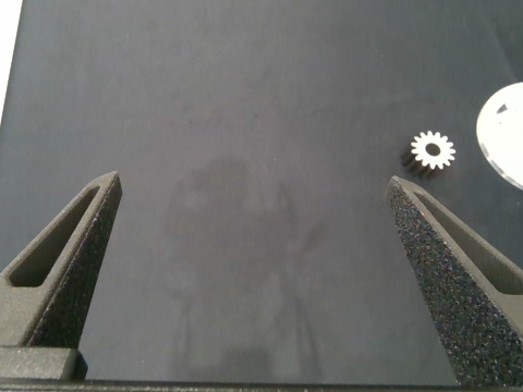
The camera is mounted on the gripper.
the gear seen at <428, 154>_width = 4 cm
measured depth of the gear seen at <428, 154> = 36 cm
